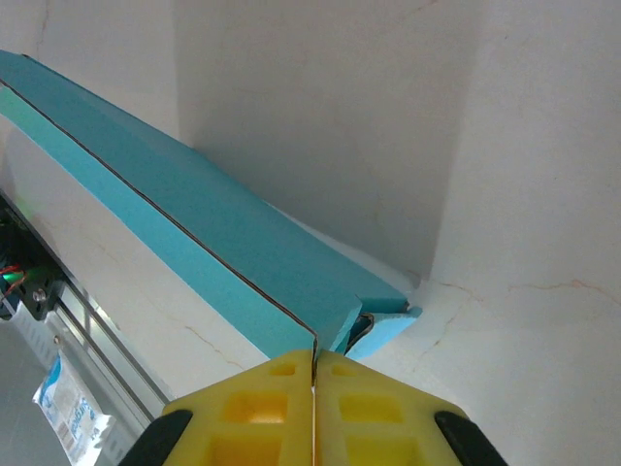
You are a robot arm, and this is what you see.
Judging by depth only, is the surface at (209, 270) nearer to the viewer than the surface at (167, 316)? yes
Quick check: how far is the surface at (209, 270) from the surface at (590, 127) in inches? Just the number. 7.2
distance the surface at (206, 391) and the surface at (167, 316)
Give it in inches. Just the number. 10.8
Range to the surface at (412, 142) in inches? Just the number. 8.5
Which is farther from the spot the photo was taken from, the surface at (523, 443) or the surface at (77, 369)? surface at (77, 369)
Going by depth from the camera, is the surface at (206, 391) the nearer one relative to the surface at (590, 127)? yes
